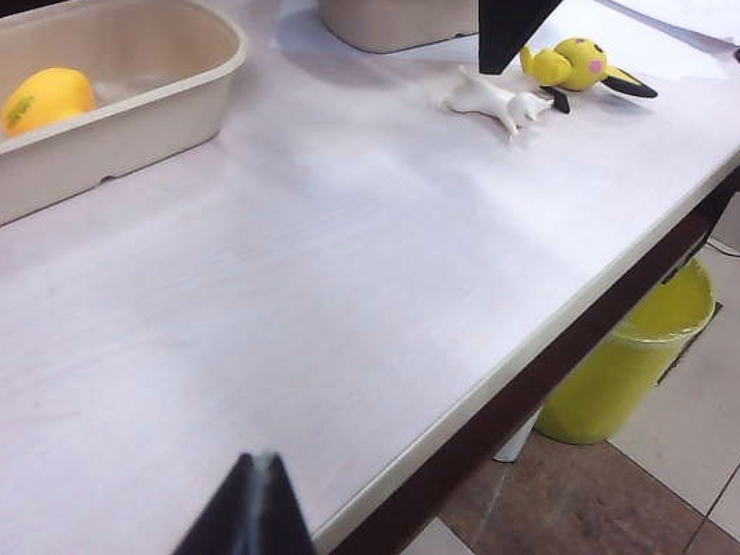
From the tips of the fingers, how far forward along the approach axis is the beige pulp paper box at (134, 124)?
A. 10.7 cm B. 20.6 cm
B
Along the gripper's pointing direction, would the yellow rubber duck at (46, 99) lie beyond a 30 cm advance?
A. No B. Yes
A
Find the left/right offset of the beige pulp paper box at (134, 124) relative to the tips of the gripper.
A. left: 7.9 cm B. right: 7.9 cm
A
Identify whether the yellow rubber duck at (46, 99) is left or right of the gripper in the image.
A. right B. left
B
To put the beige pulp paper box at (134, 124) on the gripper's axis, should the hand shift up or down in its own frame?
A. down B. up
A
